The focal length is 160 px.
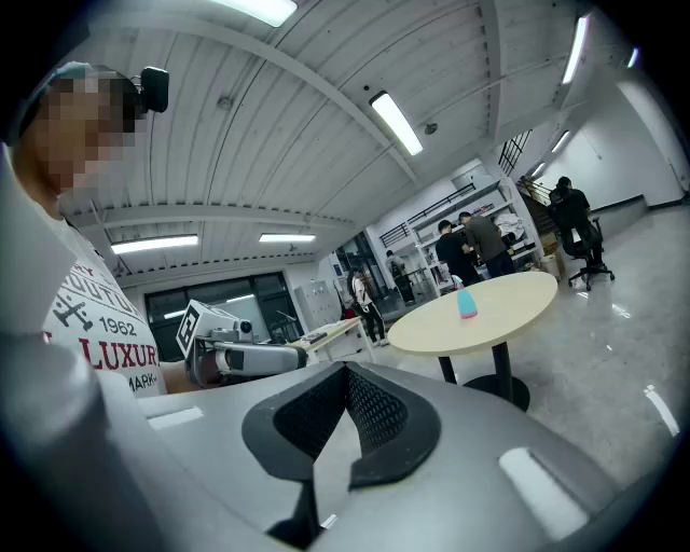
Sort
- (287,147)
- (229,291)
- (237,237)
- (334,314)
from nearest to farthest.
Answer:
(287,147), (237,237), (229,291), (334,314)

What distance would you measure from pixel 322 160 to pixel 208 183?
1509 millimetres

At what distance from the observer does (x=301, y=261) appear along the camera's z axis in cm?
501.1

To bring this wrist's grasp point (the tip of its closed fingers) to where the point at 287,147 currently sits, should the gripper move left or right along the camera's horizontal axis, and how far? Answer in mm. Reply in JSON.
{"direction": "left", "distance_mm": 678}

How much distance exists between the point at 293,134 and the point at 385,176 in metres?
1.94

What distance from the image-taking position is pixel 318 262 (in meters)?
5.50

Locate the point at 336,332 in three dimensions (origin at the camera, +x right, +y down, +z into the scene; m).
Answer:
(-0.108, 0.634, 1.952)

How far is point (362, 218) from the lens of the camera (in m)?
4.05

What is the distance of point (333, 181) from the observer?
8.069 feet

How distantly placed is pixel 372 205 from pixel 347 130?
220.2 cm

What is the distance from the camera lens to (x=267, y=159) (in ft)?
5.17

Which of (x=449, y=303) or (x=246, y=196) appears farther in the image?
(x=246, y=196)

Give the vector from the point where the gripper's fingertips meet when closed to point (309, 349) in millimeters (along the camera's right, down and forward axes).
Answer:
(-352, 638, 1443)

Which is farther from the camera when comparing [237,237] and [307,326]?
[307,326]

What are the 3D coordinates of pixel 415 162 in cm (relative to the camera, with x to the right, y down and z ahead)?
(132.0, -224.9, 254.6)

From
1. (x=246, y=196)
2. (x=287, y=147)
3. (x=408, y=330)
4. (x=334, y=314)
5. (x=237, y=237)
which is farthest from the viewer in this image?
(x=334, y=314)

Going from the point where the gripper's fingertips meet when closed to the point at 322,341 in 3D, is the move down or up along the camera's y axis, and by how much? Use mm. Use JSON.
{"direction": "down", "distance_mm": 601}

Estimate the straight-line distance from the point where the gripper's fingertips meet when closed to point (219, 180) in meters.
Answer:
2.43

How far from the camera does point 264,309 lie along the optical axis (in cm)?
406.5

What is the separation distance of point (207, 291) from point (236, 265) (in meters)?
0.94

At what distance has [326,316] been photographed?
4499mm

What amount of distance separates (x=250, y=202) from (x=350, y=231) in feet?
8.95

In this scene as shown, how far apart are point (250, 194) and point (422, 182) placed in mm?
3347

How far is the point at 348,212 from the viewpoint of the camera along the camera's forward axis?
144.76 inches

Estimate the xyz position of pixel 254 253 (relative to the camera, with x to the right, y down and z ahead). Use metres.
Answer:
(-2.235, -0.671, 3.691)

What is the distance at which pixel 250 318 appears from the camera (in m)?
3.75

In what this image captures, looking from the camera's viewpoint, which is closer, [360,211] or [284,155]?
[284,155]
